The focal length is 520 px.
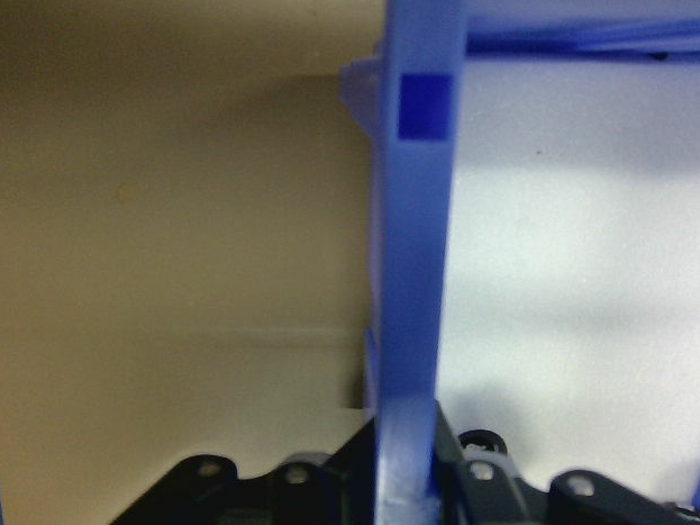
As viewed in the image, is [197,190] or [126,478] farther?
[126,478]

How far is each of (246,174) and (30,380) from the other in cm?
15.7

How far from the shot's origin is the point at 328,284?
10.06 inches

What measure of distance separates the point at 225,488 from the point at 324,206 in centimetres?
15.8

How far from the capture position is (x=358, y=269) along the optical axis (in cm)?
25.3

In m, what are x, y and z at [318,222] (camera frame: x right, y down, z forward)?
(-0.015, -0.019, 0.248)

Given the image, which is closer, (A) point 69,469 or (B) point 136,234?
(B) point 136,234

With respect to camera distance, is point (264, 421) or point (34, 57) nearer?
point (34, 57)

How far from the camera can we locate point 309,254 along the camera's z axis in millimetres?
252

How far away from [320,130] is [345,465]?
161mm

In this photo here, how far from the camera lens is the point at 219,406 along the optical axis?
0.896 feet

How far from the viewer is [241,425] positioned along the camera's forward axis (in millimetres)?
276

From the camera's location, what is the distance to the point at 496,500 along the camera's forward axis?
0.101 meters

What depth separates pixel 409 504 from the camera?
110 millimetres

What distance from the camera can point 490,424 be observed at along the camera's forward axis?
0.767 ft

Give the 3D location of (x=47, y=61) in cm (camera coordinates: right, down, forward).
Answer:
(-13.3, -8.9, 23.0)

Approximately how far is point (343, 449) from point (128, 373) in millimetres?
183

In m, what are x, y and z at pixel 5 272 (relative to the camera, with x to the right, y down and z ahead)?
(-0.169, 0.005, 0.256)

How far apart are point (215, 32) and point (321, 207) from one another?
0.089 meters

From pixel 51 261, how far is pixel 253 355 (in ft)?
0.353

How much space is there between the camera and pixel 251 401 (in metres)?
0.272
